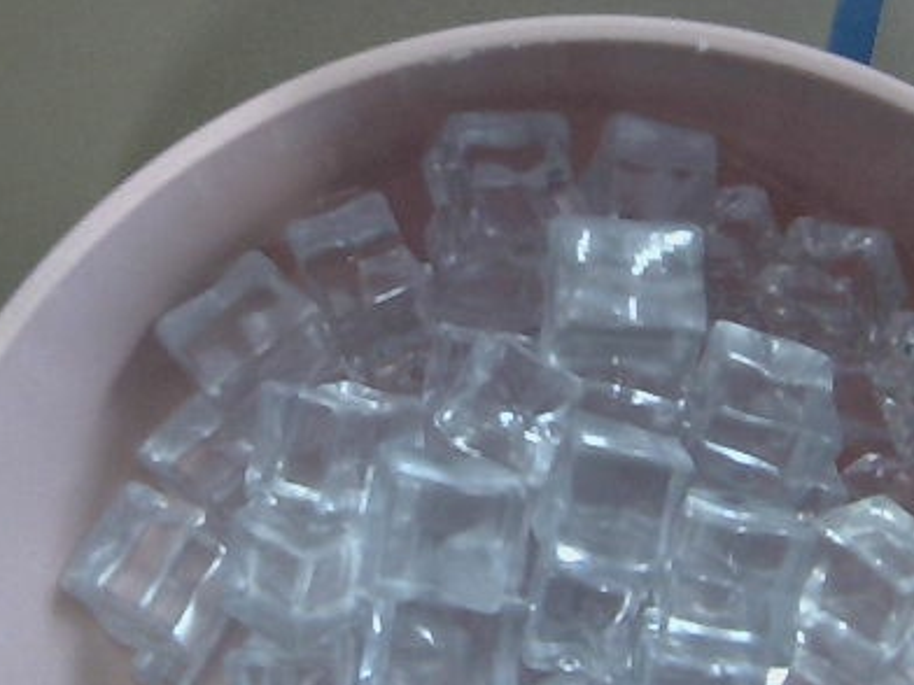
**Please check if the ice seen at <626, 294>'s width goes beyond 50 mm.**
No.

